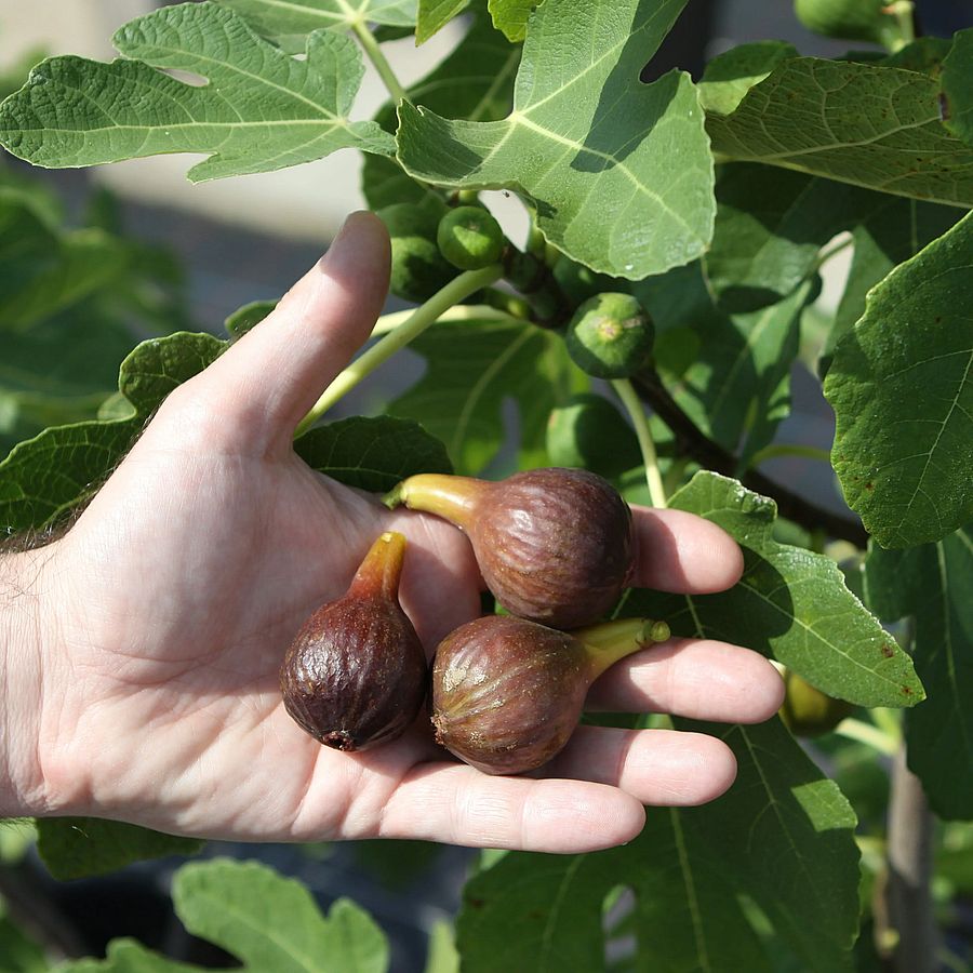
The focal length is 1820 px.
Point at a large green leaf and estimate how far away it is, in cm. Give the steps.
Location: (784, 605)
Edges: (669, 504), (916, 703)
Size in pixels = sqrt((916 - 669)^2 + (703 - 504)^2) = 317 px
True size ≈ 7.8 cm
Distance from the camera = focal length * true size / size in pixels = 1820 * 7.8 / 317 = 44.8 cm
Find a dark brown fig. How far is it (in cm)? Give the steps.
Location: (538, 538)
Edges: (404, 480), (627, 577)
Size in pixels = sqrt((627 - 404)^2 + (577 - 480)^2) = 243 px
True size ≈ 6.1 cm
Distance from the camera = focal length * true size / size in pixels = 1820 * 6.1 / 243 = 45.7 cm
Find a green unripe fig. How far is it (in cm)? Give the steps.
Location: (591, 436)
Edges: (550, 416), (641, 461)
Size in pixels = sqrt((641 - 550)^2 + (461 - 416)^2) = 102 px
True size ≈ 2.9 cm
Distance from the camera = focal length * true size / size in pixels = 1820 * 2.9 / 102 = 51.7 cm
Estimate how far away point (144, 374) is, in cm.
46.8
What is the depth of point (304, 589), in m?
0.498
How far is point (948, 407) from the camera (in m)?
0.397
